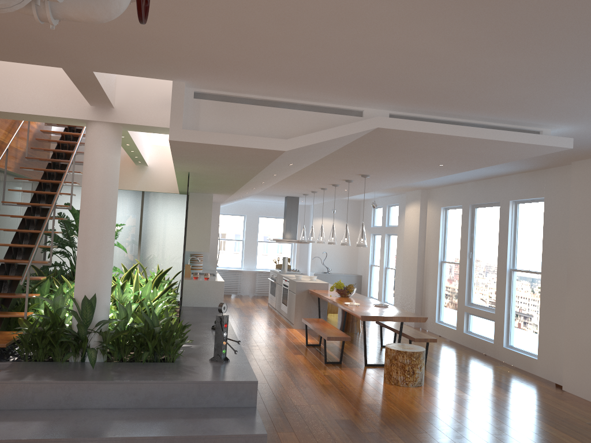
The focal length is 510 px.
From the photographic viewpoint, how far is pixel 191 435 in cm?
366

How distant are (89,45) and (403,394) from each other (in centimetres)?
446

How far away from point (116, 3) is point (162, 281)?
20.4 ft

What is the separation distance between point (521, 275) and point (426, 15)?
18.6 ft

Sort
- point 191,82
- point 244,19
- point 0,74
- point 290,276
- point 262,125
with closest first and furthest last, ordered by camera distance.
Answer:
point 244,19, point 191,82, point 262,125, point 0,74, point 290,276

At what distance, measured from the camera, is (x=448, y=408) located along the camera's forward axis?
509 centimetres

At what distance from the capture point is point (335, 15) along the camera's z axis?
251 cm

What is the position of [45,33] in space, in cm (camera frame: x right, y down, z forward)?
(-145, -109, 298)

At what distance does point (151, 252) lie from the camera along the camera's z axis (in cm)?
901

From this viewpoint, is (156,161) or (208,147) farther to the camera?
(156,161)

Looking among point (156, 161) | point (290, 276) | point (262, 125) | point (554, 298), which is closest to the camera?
point (262, 125)

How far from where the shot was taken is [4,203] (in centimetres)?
638

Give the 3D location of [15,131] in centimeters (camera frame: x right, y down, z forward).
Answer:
(-366, -118, 668)

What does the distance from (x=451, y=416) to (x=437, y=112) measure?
9.32 ft

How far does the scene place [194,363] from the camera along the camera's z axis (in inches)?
190

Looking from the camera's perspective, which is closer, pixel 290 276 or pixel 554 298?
pixel 554 298

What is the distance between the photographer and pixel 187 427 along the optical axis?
380 centimetres

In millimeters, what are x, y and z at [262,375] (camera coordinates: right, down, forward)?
(-384, 1777, 5915)

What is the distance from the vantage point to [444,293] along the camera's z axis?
931 centimetres

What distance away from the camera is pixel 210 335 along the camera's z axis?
20.3 ft

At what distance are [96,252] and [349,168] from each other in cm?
324

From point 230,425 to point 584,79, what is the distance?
11.3ft

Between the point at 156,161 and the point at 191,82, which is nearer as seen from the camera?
the point at 191,82
